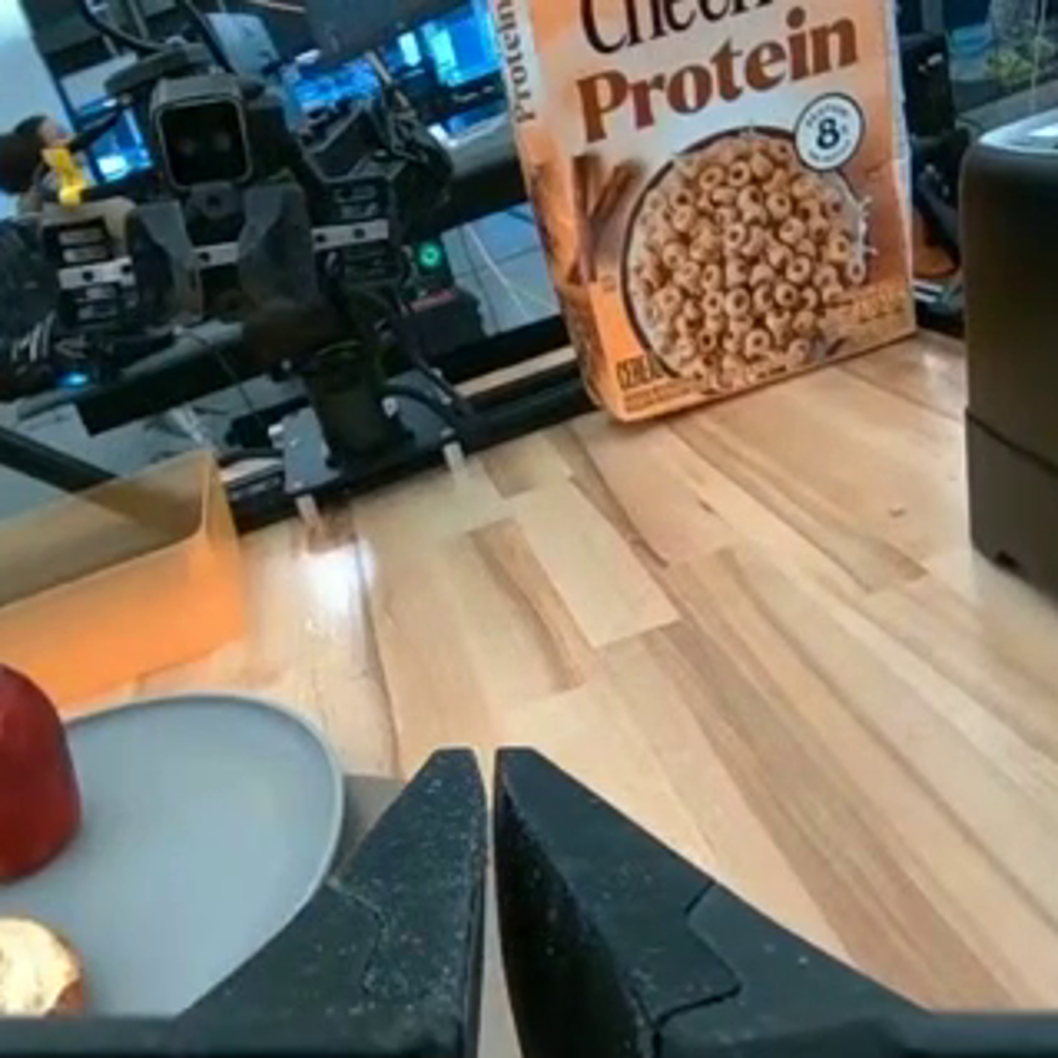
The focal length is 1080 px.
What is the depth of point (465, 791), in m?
0.093
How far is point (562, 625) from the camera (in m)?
0.503
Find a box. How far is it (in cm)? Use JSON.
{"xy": [708, 111], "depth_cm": 62.7}
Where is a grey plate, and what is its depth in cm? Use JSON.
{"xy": [197, 860], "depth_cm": 41.7}
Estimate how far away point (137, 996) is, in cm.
35.7
